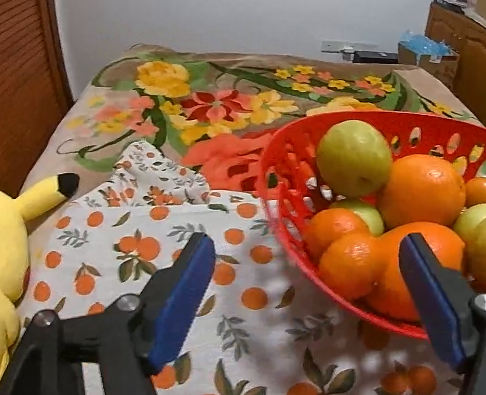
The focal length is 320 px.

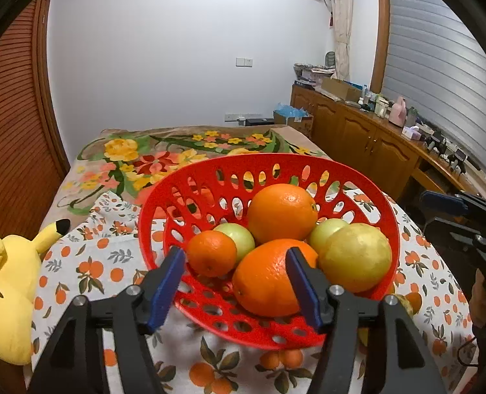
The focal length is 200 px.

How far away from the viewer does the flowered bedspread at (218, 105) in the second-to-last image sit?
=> 1007 millimeters, roughly.
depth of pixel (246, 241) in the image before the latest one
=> That's 294 millimeters.
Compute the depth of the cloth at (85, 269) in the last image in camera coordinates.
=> 192 millimeters from the camera.
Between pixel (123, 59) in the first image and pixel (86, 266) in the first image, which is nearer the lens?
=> Going with pixel (86, 266) in the first image.
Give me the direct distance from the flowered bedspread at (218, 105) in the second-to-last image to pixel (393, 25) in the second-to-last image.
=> Best guess: 1624 millimeters.
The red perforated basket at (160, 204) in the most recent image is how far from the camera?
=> It's roughly 177 millimeters from the lens.
